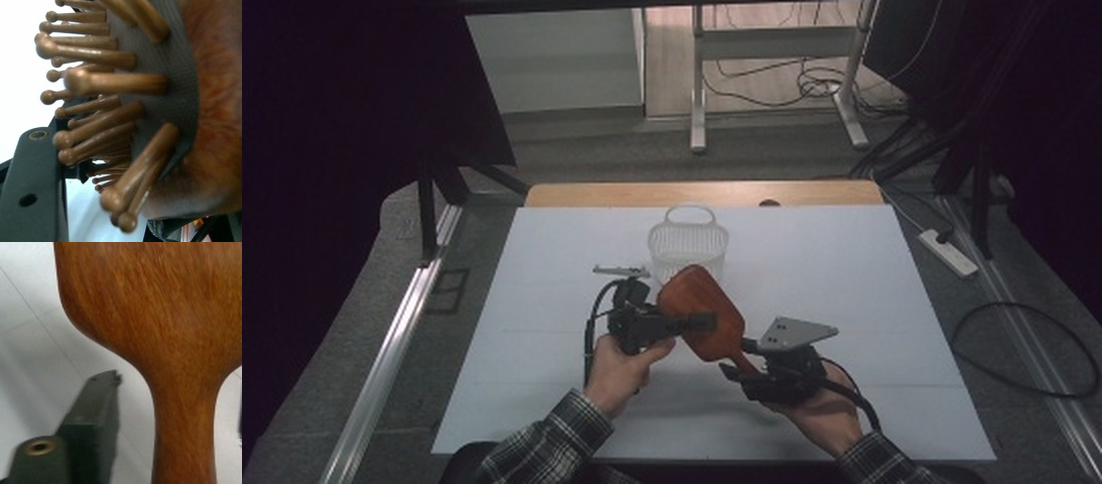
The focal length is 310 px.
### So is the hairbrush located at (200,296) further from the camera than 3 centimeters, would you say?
yes

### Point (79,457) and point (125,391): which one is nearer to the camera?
point (79,457)

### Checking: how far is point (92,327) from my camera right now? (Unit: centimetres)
7.8 centimeters

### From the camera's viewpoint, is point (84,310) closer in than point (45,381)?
yes

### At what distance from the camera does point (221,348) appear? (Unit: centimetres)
7.3 centimeters

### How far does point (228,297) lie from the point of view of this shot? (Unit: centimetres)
7.0 centimeters

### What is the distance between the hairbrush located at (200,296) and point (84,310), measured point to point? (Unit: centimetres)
2.8 centimeters

